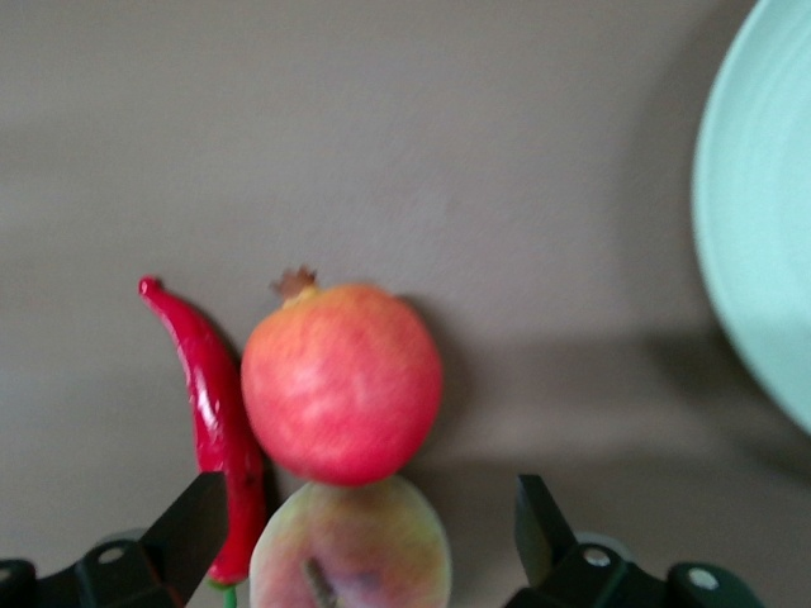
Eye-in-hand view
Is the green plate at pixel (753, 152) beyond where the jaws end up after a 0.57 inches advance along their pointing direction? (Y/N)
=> Y
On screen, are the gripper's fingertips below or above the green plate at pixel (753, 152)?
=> In the photo, the gripper's fingertips are below the green plate at pixel (753, 152).
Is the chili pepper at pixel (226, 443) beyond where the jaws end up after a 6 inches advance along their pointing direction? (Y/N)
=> N
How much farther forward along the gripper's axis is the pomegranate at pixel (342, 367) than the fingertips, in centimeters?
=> Close to 1.0 centimeters.
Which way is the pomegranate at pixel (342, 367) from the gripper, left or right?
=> Should be left.
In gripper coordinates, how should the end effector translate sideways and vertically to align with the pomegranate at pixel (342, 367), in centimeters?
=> The in-plane displacement from the gripper axis to the pomegranate at pixel (342, 367) amounts to 1.2 centimeters to the left and 3.7 centimeters up.
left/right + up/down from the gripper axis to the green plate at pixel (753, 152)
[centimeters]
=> It's 13.8 centimeters to the right and 11.4 centimeters up in the gripper's frame.
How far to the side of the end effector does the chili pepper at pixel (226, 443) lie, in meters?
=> About 0.078 meters to the left, I think.
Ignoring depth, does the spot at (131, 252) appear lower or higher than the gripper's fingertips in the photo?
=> In the photo, the spot at (131, 252) appears higher than the gripper's fingertips.
